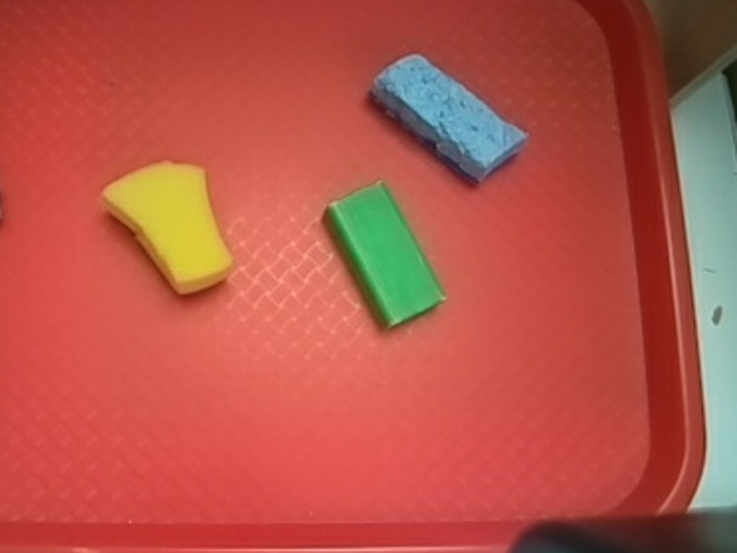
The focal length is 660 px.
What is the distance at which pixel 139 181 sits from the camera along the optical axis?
26.9cm

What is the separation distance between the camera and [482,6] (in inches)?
13.86

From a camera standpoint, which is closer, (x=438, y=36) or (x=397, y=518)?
(x=397, y=518)

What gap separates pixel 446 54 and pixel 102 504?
0.269 m

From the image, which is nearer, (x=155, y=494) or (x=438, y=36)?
(x=155, y=494)

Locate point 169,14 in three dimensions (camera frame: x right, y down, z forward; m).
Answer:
(-0.096, -0.129, 0.321)

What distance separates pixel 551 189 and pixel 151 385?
0.210 m

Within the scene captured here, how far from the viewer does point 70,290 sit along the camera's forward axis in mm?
280

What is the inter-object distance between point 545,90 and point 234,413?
219 mm

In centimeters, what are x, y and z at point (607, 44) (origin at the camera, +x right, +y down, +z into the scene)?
(12.1, -11.7, 36.0)

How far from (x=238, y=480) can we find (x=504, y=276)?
15.4 centimetres

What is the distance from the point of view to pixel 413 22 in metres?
0.343

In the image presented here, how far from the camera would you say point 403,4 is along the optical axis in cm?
34.4

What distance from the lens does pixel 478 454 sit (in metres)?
0.297

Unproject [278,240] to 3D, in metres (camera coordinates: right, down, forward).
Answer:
(-0.041, -0.017, 0.303)

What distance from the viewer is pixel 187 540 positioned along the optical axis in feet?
0.846

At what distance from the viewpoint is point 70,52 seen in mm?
308

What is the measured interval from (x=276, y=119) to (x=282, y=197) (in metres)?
0.039

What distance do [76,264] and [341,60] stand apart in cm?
16.1

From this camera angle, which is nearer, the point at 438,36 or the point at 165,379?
the point at 165,379

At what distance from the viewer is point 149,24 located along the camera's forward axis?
318 millimetres
